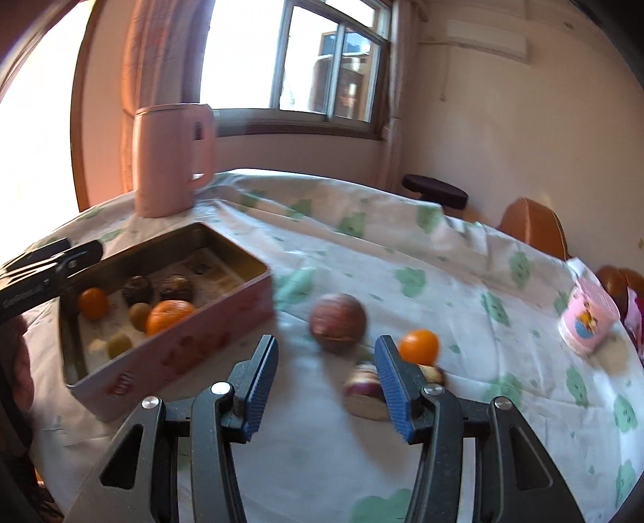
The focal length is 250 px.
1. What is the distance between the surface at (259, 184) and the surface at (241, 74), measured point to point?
~115.0 centimeters
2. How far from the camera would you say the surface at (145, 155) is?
~31.8 centimeters
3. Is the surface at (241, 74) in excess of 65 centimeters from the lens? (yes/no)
yes
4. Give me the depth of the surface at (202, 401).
~6.6 centimeters
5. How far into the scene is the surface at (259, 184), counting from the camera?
~42.7 centimeters
